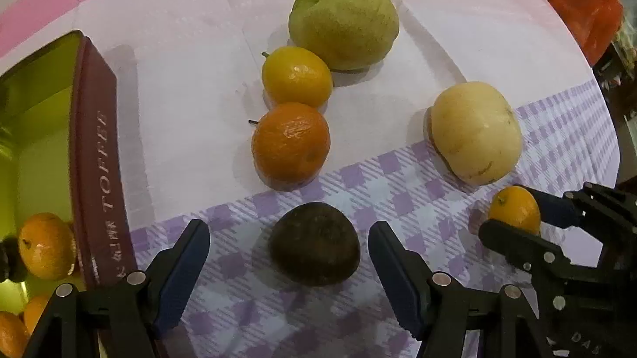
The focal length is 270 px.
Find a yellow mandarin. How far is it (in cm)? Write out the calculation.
Pixel: (296, 77)
Edge pixels: (261, 73), (332, 80)
Apparent size = sqrt((332 - 261)^2 + (80 - 73)^2) = 71 px
True size: about 3.8 cm
Distance = focal length * true size / apparent size = 270 * 3.8 / 71 = 14.5 cm
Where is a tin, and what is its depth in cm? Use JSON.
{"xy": [100, 163], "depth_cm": 11.9}
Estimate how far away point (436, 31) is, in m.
0.199
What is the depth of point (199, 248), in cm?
10.0
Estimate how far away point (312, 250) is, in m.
0.111
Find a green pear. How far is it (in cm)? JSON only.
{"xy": [344, 20], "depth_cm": 12.7}
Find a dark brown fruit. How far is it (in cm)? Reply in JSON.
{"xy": [314, 249], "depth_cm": 11.1}
